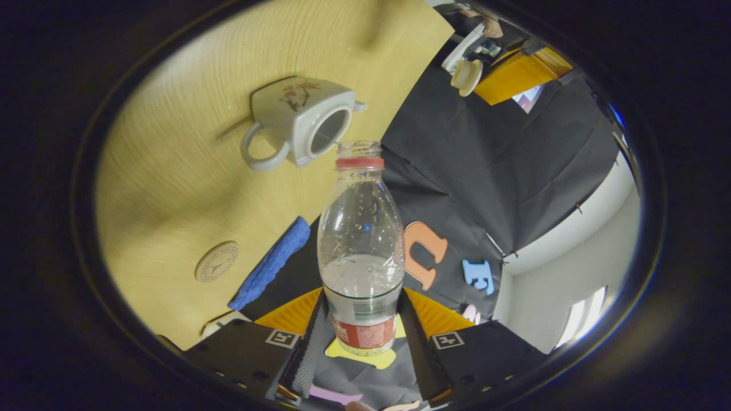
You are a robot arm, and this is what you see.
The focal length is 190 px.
The picture puts the coaster near (216, 261) at a depth of 21.8 cm.
The camera depth at the surface at (299, 151) is 12.8 cm.
The surface at (316, 106) and the coaster near (216, 261) sit about 30.6 cm from each other.
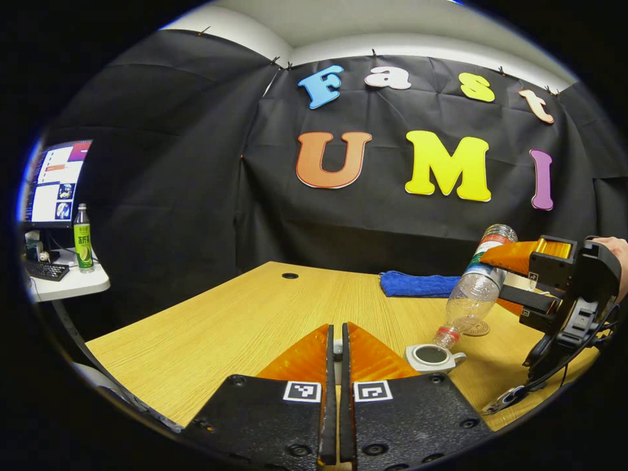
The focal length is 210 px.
The picture puts the surface at (433, 191) at a depth of 67.1 cm.
The camera depth at the open teapot near (432, 356) is 16.8 cm.
The desk near (237, 320) and the open teapot near (432, 356) sit about 32.1 cm from each other.
